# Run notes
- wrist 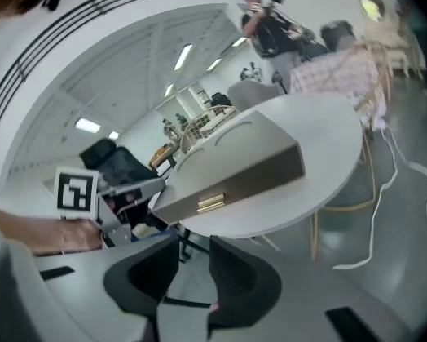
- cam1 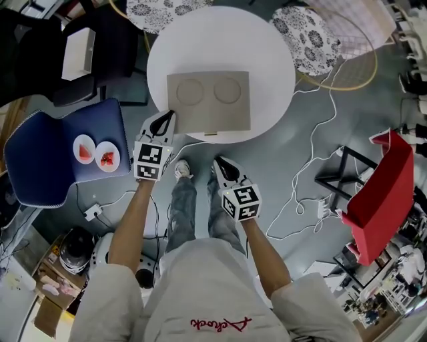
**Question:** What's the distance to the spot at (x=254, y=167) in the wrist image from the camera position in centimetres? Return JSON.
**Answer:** {"answer_cm": 13.4}

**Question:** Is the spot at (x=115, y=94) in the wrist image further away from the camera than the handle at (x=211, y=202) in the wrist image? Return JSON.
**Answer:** {"answer": true}

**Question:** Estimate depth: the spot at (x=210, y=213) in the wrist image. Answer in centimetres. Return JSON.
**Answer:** {"answer_cm": 18.2}

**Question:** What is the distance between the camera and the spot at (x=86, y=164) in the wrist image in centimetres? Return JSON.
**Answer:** {"answer_cm": 60.7}

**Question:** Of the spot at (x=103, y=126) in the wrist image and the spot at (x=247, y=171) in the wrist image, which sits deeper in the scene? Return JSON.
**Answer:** {"answer": "spot at (x=103, y=126) in the wrist image"}

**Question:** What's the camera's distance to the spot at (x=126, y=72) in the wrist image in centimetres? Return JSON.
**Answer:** {"answer_cm": 200.1}

